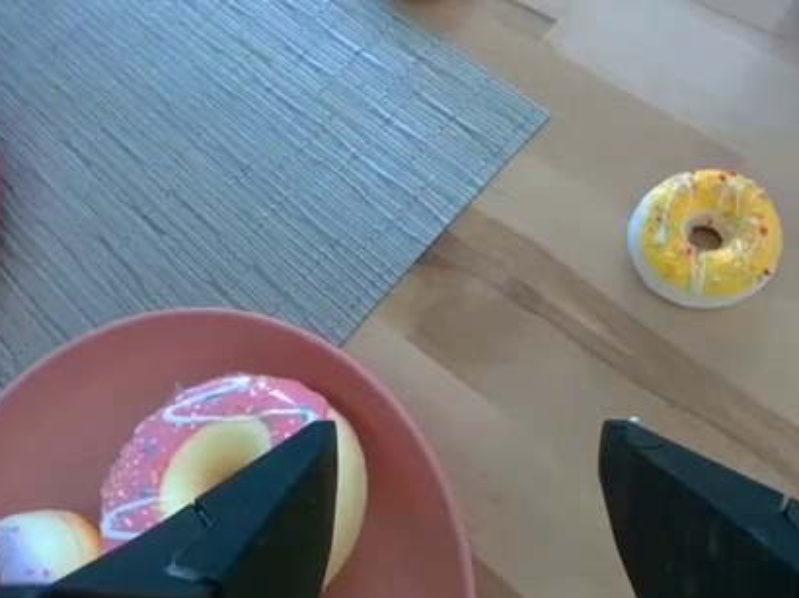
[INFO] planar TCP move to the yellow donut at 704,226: Right: 86 mm / up: 19 mm.
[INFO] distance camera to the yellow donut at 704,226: 218 mm.
